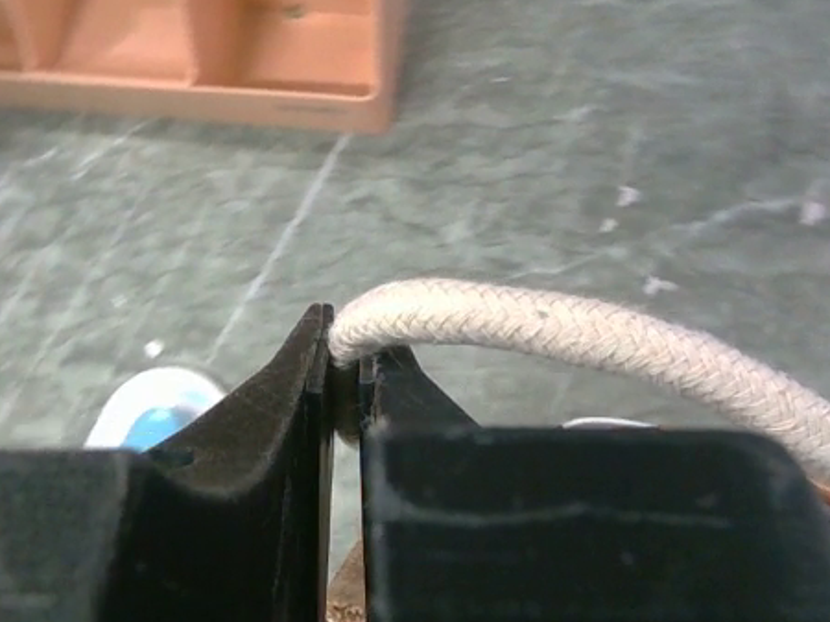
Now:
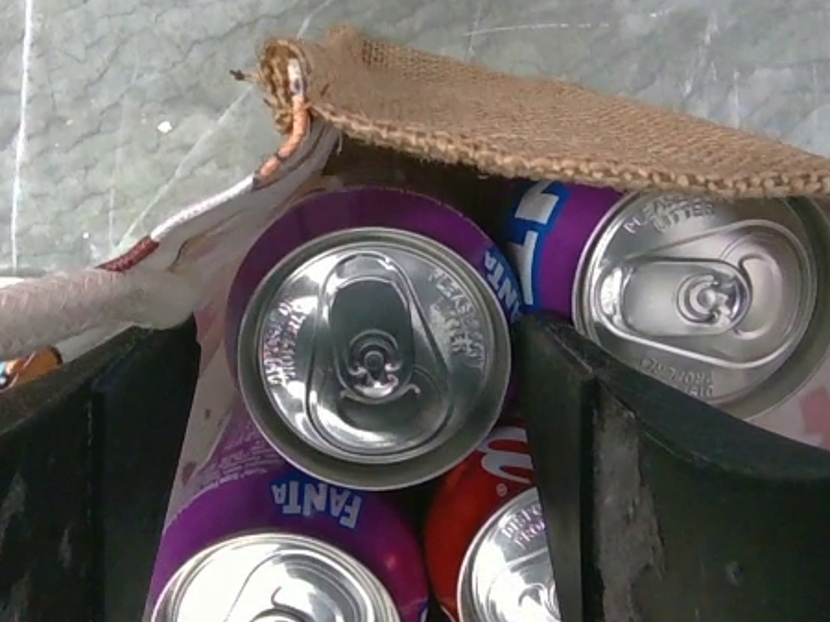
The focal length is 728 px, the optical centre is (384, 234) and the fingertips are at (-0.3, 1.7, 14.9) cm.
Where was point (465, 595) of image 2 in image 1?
out of view
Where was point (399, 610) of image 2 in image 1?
out of view
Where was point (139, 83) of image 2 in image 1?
[355, 280]
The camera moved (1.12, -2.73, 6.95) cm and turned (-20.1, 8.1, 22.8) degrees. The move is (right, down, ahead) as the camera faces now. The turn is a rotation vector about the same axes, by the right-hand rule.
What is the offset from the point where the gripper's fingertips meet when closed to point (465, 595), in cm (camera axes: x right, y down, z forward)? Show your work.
In image 1: out of view, so can't triangulate
Depth by eye ≈ 15.2 cm
Right of the camera = (x - centre x) × depth / focal length = (465 - 384) × 15.2 / 728 = 1.7 cm
Down from the camera = (y - centre y) × depth / focal length = (595 - 234) × 15.2 / 728 = 7.5 cm
Offset = (right, down, depth) - fingertips = (1.7, 7.5, 15.2) - (-0.3, 1.7, 14.9) = (2.0, 5.8, 0.3) cm
Between the fingers? no
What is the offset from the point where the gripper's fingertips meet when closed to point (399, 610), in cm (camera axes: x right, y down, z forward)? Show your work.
In image 1: out of view, so can't triangulate
Depth by eye ≈ 15.3 cm
Right of the camera = (x - centre x) × depth / focal length = (399 - 384) × 15.3 / 728 = 0.3 cm
Down from the camera = (y - centre y) × depth / focal length = (610 - 234) × 15.3 / 728 = 7.9 cm
Offset = (right, down, depth) - fingertips = (0.3, 7.9, 15.3) - (-0.3, 1.7, 14.9) = (0.6, 6.2, 0.4) cm
Between the fingers? no
